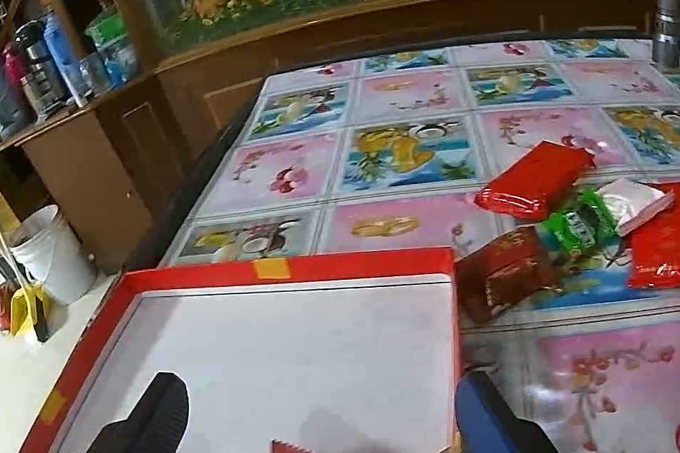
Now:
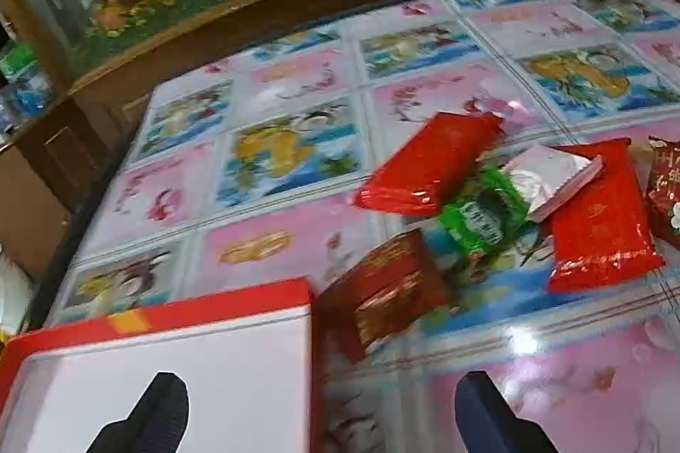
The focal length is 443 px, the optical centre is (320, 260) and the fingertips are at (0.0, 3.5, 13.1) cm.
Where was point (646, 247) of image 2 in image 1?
out of view
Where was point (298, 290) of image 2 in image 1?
[444, 258]
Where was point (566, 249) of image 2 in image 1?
[642, 259]
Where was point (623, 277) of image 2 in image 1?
out of view
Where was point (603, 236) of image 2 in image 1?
[670, 252]
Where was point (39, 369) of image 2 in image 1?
[152, 306]
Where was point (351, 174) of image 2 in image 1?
[468, 179]
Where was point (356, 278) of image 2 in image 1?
[486, 255]
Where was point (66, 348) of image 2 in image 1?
[190, 288]
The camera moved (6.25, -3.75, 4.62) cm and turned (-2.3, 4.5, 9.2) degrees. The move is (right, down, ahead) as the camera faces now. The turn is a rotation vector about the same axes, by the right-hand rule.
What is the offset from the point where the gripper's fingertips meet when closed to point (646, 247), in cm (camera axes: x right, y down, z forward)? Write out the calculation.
Same point in image 1: out of view, so can't triangulate
Depth: about 16.9 cm
Right of the camera: about 15.5 cm
Down from the camera: about -0.6 cm
From the fingertips = (right, down, depth) - fingertips = (15.5, -0.6, 16.9) - (0.0, 3.5, 13.1) = (15.5, -4.1, 3.8) cm
Between the fingers? no
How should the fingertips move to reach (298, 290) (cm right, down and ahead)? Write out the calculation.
Same point in image 1: (444, 258)
Lens distortion: small
Without the rotation = (444, 258) rotated by (2.3, -4.5, -9.2) degrees = (404, 224)
Parallax in x = 404 - 298 = 106 px
Pixels from centre = 404 - 320 = 84 px
Depth = (focal length * move right - pixels from centre * move ahead) / parallax = (443 * 6.25 - 84 * 4.62) / 106 = (2768.75 - 388.08) / 106 = 2380.67 / 106 = 22.5 cm
Right of the camera = (x - centre x) * depth / focal length = (298 - 320) * 22.5 / 443 = -1.1 cm
Down from the camera = (y - centre y) * depth / focal length = (290 - 260) * 22.5 / 443 = 1.5 cm
From the fingertips = (right, down, depth) - fingertips = (-1.1, 1.5, 22.5) - (0.0, 3.5, 13.1) = (-1.1, -2.0, 9.4) cm
Between the fingers? no
